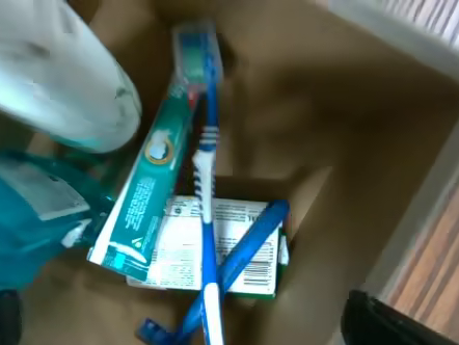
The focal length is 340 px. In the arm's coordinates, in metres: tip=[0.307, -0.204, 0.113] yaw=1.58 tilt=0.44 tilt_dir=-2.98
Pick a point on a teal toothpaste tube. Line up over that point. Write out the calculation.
Teal toothpaste tube: at (152, 182)
Where the gripper would land: (193, 244)
Error right in the image ≈ -0.023 m
Error up in the image ≈ 0.034 m
Image right, in the arm's axes = (cos(yaw), sin(yaw)) = (cos(1.58), sin(1.58)) = (-0.009, 1.000)
Image up, in the arm's axes = (-sin(yaw), cos(yaw)) = (-1.000, -0.009)
Move = error right × image right + error up × image up = -0.023 × (-0.009, 1.000) + 0.034 × (-1.000, -0.009) = (-0.034, -0.023) m
Target = tip + move = (0.307, -0.204) + (-0.034, -0.023) = (0.273, -0.227) m
Distance to move = √((-0.034)² + (-0.023)²) = 0.041 m
Lined up before moving (within 0.02 m)? 0.041 ≥ 0.02, so no
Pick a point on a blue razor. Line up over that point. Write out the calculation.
Blue razor: at (250, 255)
Where the gripper would land: (193, 244)
Error right in the image ≈ 0.031 m
Error up in the image ≈ -0.004 m
Image right, in the arm's axes = (cos(yaw), sin(yaw)) = (cos(1.58), sin(1.58)) = (-0.009, 1.000)
Image up, in the arm's axes = (-sin(yaw), cos(yaw)) = (-1.000, -0.009)
Move = error right × image right + error up × image up = 0.031 × (-0.009, 1.000) + (-0.004) × (-1.000, -0.009) = (0.004, 0.031) m
Target = tip + move = (0.307, -0.204) + (0.004, 0.031) = (0.311, -0.173) m
Distance to move = √(0.004² + 0.031²) = 0.031 m
Lined up before moving (within 0.02 m)? 0.031 ≥ 0.02, so no
